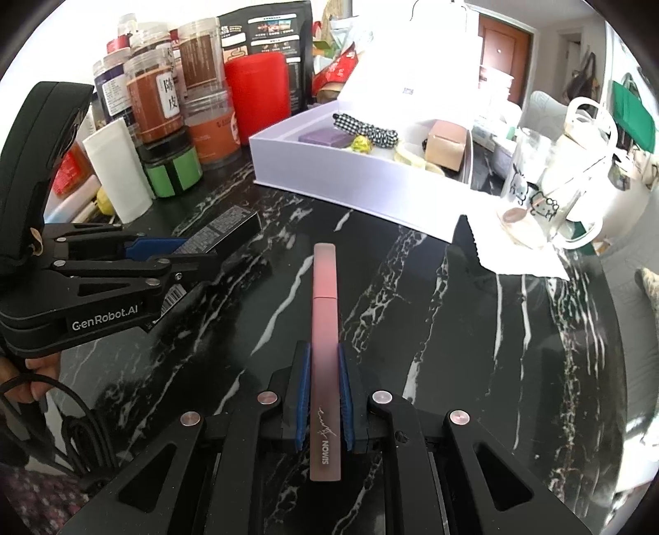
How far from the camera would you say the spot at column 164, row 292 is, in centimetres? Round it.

11

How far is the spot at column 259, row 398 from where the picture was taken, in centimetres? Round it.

8

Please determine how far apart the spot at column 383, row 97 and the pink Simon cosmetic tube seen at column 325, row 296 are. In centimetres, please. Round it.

37

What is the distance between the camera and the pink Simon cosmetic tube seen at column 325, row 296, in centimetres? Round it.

14

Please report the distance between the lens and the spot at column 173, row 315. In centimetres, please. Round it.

17

